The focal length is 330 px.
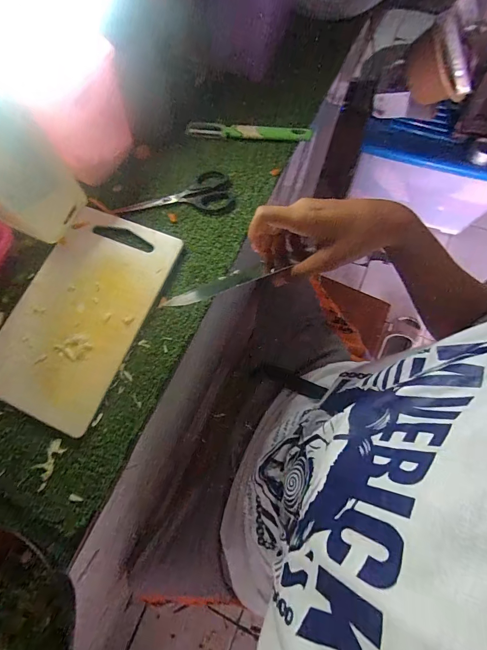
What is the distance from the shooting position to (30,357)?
0.343 metres

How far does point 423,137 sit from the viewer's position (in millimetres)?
1309

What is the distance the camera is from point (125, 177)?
422 mm

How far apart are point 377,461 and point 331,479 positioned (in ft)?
0.142

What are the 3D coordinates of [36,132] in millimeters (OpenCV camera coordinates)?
(-243, -225, 353)

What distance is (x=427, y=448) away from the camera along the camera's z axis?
20.7 centimetres

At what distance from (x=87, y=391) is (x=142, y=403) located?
0.060 metres

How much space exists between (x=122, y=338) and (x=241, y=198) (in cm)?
23.3

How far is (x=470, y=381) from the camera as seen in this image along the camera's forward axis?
0.230 m

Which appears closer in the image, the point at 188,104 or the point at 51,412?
the point at 51,412

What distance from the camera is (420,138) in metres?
1.309

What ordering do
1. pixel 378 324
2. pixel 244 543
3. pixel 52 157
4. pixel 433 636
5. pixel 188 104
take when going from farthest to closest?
1. pixel 378 324
2. pixel 188 104
3. pixel 244 543
4. pixel 52 157
5. pixel 433 636

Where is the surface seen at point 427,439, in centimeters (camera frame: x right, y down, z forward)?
(11.2, 7.0, 21.3)

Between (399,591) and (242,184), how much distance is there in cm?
41.9

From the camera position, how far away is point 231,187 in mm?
425

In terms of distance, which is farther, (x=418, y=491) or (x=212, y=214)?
(x=212, y=214)

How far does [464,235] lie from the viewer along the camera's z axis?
1.646 m

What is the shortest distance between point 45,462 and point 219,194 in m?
0.364

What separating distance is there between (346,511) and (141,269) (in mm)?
309

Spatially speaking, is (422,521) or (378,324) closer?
(422,521)

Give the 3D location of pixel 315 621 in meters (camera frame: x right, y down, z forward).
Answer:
(0.041, 0.175, 0.204)

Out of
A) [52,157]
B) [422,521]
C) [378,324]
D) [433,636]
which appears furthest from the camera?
[378,324]

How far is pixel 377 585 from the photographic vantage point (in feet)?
0.574
